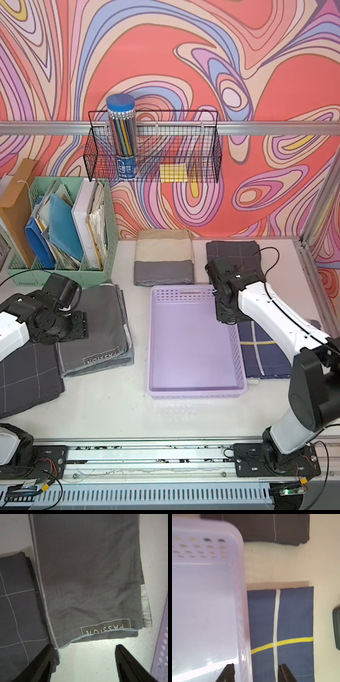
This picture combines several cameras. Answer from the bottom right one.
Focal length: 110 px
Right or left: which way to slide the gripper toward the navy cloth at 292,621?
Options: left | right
right
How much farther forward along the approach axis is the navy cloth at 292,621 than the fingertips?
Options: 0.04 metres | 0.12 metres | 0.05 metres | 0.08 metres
0.12 metres
